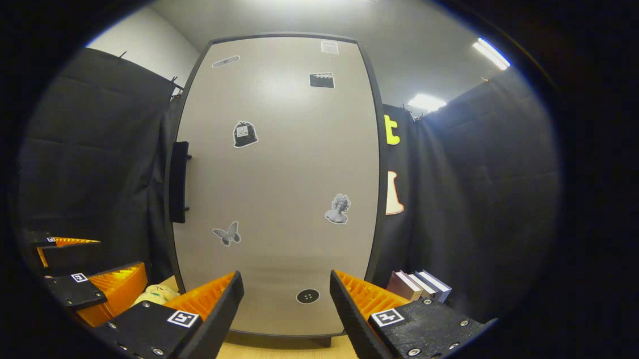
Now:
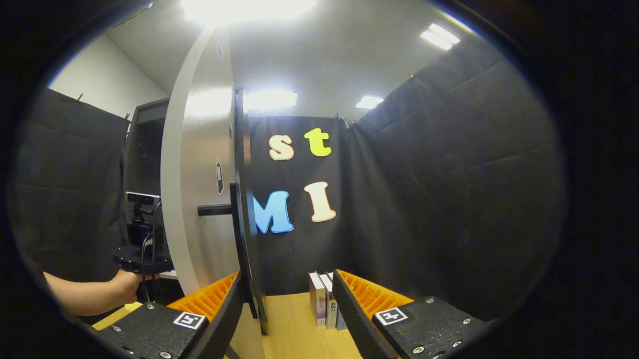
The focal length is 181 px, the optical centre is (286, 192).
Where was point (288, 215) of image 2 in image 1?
hidden
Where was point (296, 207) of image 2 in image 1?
hidden
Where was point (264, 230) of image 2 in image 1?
hidden
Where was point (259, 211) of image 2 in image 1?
hidden
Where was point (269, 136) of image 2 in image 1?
hidden
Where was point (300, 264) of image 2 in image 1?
hidden
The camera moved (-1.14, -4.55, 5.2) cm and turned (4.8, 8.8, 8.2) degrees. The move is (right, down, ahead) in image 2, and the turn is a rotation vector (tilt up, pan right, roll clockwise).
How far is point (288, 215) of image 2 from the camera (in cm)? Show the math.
In image 1: hidden, so can't triangulate
Depth ≈ 113.7 cm
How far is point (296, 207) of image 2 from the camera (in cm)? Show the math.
In image 1: hidden, so can't triangulate
Depth ≈ 116.2 cm
